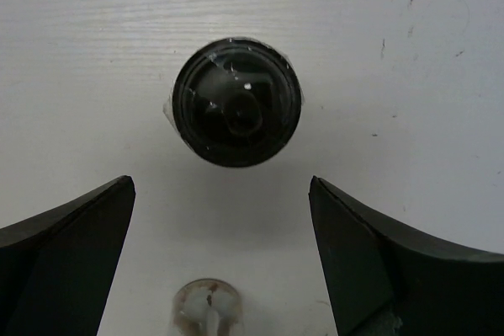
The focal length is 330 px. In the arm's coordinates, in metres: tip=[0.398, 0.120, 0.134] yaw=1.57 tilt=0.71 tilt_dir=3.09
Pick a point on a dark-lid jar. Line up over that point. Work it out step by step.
Dark-lid jar: at (236, 104)
Going straight down, the gripper lands at: (221, 142)
Error right in the picture ≈ 0.005 m
Error up in the picture ≈ 0.038 m
Picture right, in the arm's axes = (cos(yaw), sin(yaw)) = (cos(1.57), sin(1.57)) = (0.001, 1.000)
Picture up, in the arm's axes = (-sin(yaw), cos(yaw)) = (-1.000, 0.001)
Move = error right × picture right + error up × picture up = 0.005 × (0.001, 1.000) + 0.038 × (-1.000, 0.001) = (-0.038, 0.005) m
Goal = tip + move = (0.398, 0.120) + (-0.038, 0.005) = (0.360, 0.125) m
Distance to move = √((-0.038)² + 0.005²) = 0.038 m
Lined up before the move (within 0.02 m)? 0.038 ≥ 0.02, so no
